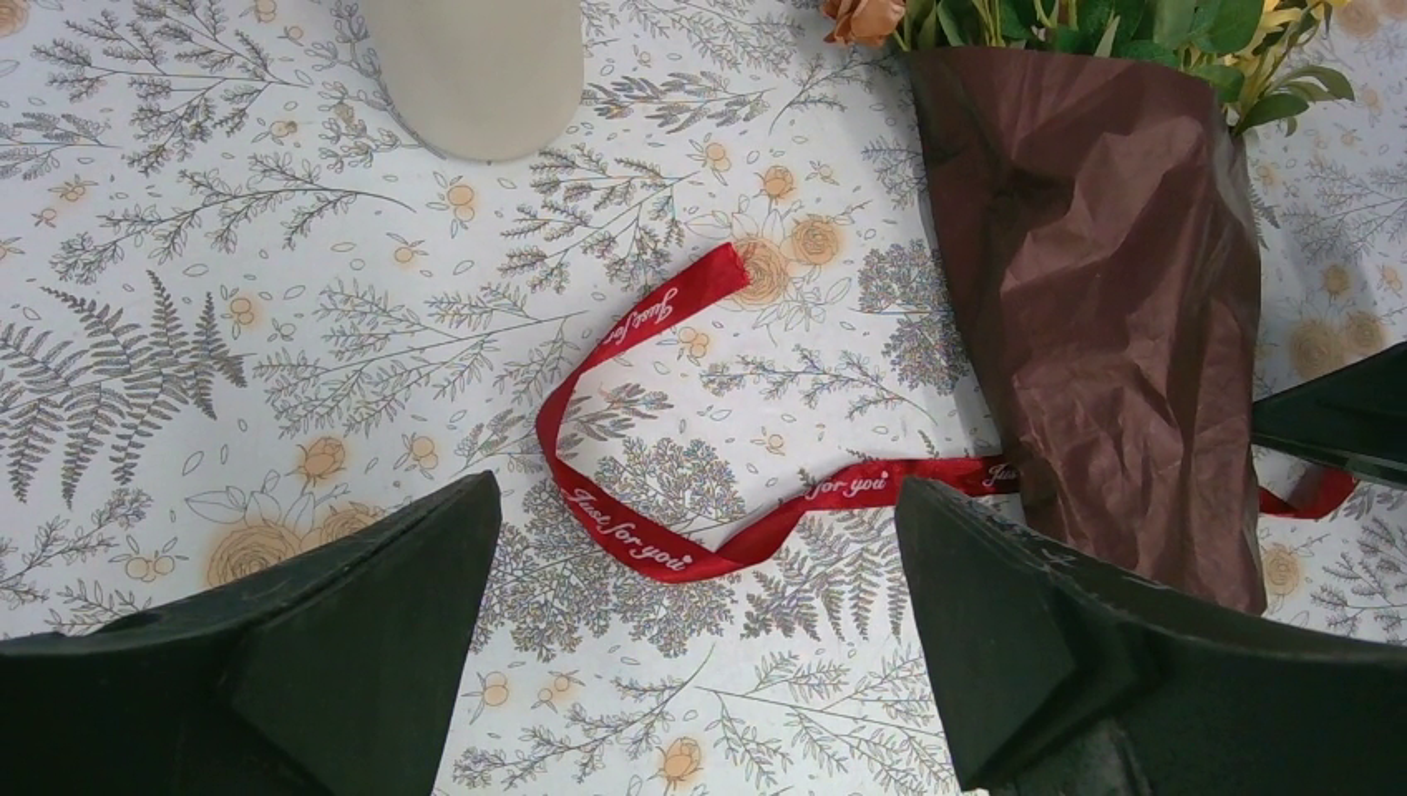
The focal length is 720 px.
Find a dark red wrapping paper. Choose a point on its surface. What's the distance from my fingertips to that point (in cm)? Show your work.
Where the fingertips would meet: at (696, 495), depth ≈ 14.9 cm
Dark red wrapping paper: at (1082, 153), depth ≈ 33.9 cm
Ahead = object depth - fingertip depth = 33.9 - 14.9 = 19.0 cm
Right of the fingertips ≈ 18.2 cm
Down from the fingertips ≈ -14.0 cm
Straight-line distance = √(ahead² + right² + down²) = √(19.0² + 18.2² + (-14.0)²) = 29.8 cm
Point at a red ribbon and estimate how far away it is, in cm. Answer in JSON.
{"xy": [637, 539], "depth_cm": 34.5}
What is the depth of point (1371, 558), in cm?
42.5
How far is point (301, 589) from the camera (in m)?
0.086
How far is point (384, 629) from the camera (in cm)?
9.8
